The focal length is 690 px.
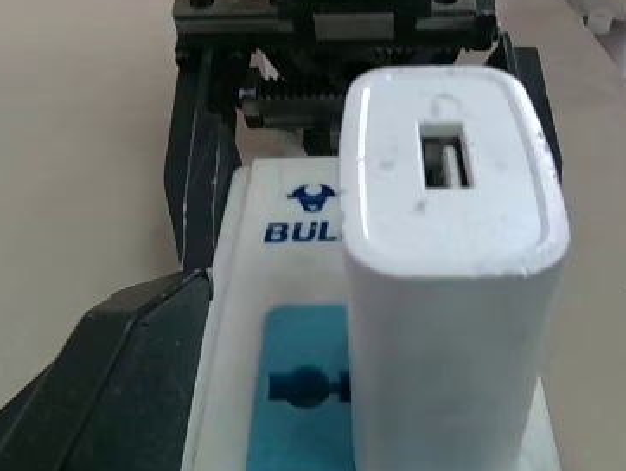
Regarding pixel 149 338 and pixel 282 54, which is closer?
pixel 149 338

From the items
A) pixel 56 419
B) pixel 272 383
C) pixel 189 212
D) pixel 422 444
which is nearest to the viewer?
pixel 56 419

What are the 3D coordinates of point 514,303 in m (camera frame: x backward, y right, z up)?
(-0.074, 0.022, -0.008)

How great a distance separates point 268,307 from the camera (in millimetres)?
132

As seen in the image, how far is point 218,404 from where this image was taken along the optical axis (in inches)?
4.63

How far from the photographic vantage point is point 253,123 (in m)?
0.198

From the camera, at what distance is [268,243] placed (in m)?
0.144

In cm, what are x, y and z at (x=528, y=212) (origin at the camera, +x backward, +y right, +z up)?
(-7.6, 2.4, 0.3)

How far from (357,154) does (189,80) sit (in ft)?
0.325

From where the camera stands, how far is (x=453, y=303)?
2.92 inches

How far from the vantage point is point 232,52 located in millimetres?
174

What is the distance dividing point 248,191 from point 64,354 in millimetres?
86

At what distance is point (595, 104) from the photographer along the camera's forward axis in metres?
0.232

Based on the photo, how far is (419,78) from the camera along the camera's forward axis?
0.319 ft

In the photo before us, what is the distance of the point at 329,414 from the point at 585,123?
157 millimetres

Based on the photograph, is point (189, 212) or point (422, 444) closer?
point (422, 444)

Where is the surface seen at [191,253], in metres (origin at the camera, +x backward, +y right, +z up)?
(-0.154, -0.027, -0.004)

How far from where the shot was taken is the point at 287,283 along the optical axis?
13.6 centimetres

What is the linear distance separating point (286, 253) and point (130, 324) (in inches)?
2.54

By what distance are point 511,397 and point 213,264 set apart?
76mm

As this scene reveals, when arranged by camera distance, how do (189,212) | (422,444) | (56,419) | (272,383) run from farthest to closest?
(189,212)
(272,383)
(422,444)
(56,419)

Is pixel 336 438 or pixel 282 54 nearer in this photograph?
pixel 336 438
